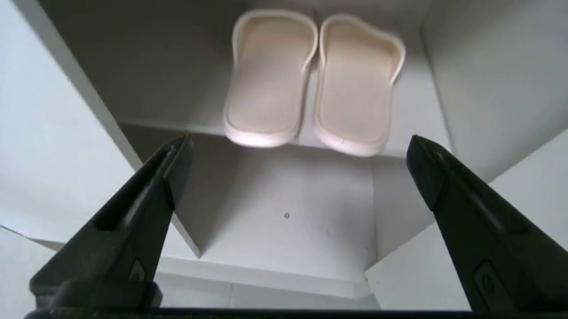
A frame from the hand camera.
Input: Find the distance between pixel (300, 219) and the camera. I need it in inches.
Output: Roughly 18 in from the viewpoint.
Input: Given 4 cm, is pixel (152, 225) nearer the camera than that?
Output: no
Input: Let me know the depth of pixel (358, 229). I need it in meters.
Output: Somewhere near 0.45 m.
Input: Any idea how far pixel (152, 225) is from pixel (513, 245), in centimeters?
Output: The distance is about 10 cm.
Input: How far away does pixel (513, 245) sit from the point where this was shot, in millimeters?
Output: 70 mm from the camera.
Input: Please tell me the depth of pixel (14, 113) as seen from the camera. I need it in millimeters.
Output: 188 mm.
